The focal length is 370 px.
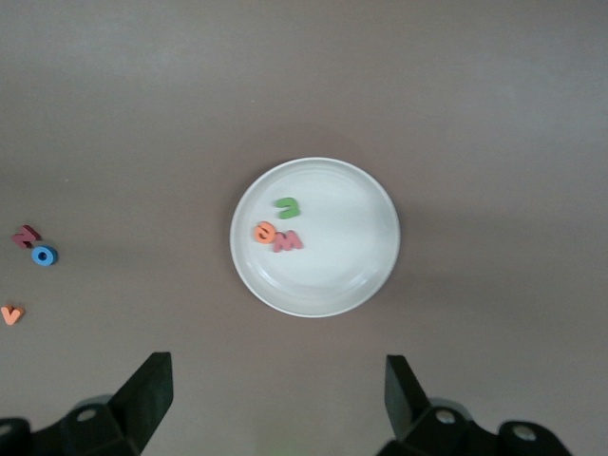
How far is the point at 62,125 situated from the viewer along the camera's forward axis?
0.413m

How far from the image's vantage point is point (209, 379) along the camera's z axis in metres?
0.516

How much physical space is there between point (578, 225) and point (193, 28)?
516mm

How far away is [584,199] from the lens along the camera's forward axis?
45.3cm

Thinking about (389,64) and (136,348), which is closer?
(389,64)

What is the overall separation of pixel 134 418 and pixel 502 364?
1.768ft

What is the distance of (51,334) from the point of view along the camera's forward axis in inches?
19.24

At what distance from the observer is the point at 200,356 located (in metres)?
0.504

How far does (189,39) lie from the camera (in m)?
0.391

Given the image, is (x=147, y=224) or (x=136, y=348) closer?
(x=147, y=224)

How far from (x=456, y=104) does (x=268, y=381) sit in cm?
43.5

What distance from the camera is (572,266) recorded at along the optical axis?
0.478 meters

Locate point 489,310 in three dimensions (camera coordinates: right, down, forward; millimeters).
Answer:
(247, 109, 494)

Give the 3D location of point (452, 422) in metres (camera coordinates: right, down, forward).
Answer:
(0.041, 0.054, 0.101)

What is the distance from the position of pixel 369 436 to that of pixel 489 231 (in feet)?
1.154

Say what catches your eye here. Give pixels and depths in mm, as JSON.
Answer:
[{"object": "beige plate", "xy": [351, 272], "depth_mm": 466}]

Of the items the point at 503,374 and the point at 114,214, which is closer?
the point at 114,214

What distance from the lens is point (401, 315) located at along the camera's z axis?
0.493 metres
